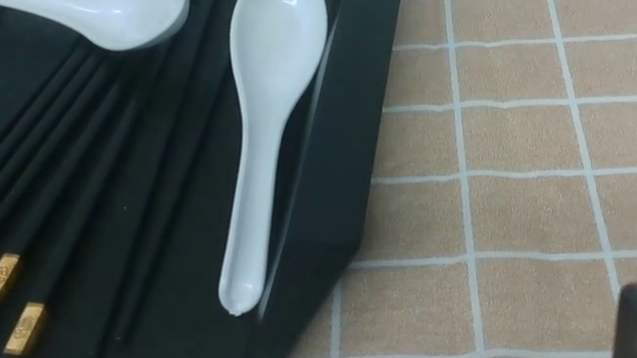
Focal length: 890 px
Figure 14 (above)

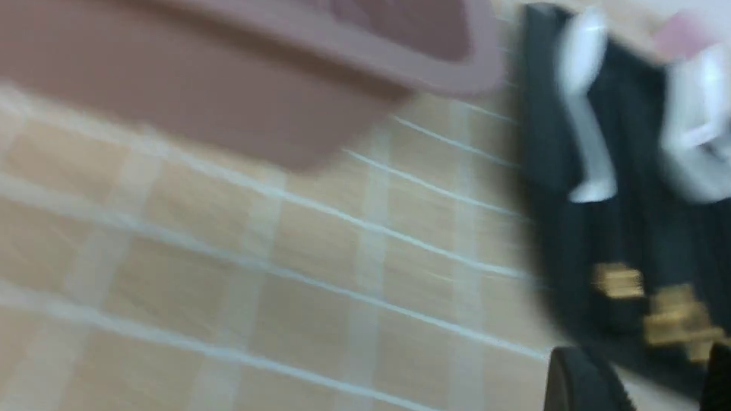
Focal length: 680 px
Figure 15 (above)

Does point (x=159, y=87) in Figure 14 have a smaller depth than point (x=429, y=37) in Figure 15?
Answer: No.
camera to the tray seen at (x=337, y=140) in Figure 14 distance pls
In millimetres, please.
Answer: 323 millimeters.
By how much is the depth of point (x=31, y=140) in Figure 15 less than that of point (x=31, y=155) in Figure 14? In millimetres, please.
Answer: 117 millimeters.
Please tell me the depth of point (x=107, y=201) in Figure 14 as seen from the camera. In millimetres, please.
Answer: 345 millimeters.
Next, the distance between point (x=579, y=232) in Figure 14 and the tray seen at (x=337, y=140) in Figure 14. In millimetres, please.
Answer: 92 millimeters.
